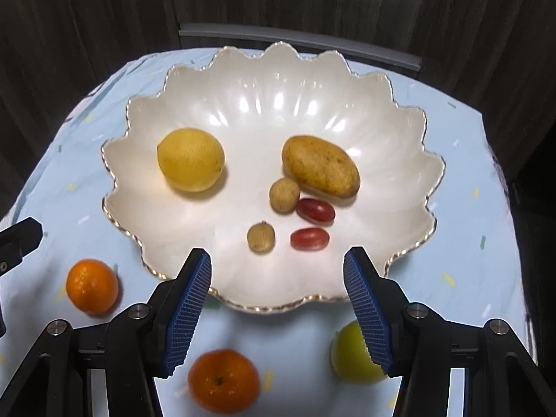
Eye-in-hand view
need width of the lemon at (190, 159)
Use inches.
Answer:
The lemon at (190, 159): about 2.3in.
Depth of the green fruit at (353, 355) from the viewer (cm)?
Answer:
It's roughly 15.5cm from the lens.
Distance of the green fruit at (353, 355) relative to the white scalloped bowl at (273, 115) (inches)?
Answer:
I get 9.9in.
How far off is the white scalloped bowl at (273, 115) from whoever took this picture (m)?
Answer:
Depth: 0.324m.
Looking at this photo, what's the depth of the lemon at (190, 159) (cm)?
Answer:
Its depth is about 23.1cm.
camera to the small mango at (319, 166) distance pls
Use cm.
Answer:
Depth: 24.6cm.
